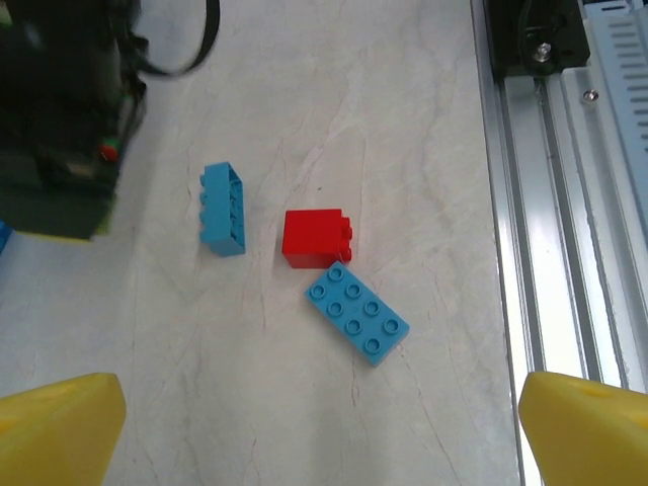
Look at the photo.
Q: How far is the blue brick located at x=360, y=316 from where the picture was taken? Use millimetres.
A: 246 mm
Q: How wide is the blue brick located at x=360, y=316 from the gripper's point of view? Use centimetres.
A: 3.1 cm
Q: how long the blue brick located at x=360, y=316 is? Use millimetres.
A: 63 mm
